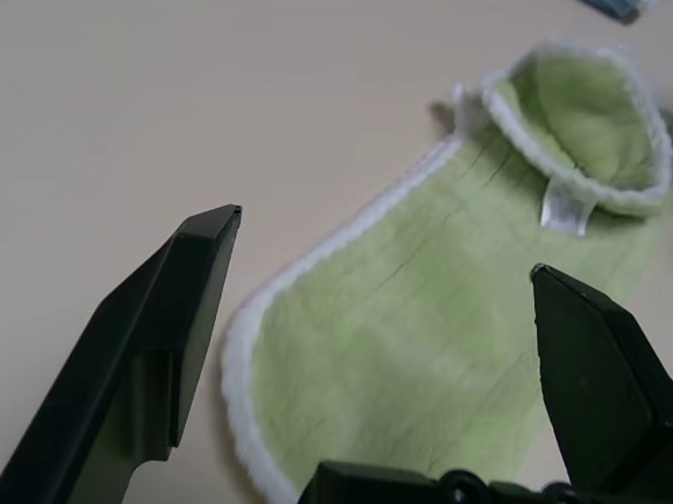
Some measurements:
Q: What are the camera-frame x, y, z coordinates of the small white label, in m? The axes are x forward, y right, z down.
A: (0.275, 0.106, -0.005)
